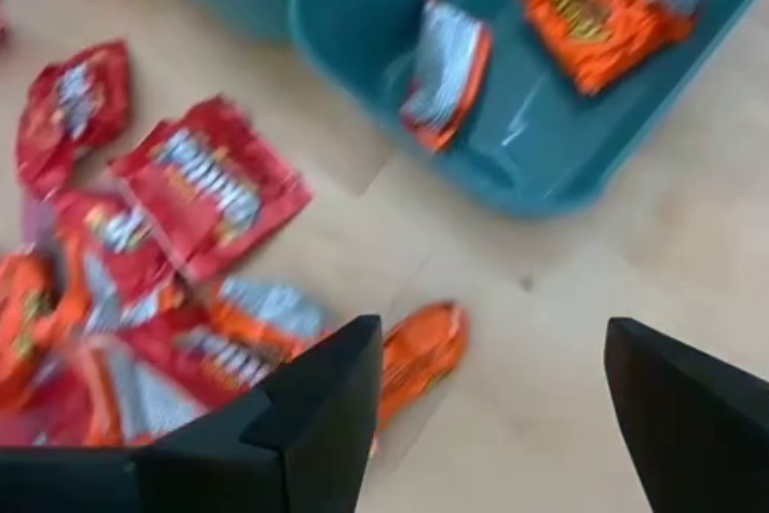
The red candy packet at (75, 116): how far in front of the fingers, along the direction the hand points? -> Around 7 in to go.
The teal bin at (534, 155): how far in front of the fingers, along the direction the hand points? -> Around 7 in to go.
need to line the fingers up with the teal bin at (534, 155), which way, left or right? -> My answer: right.
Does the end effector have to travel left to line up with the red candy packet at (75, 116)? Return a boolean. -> True
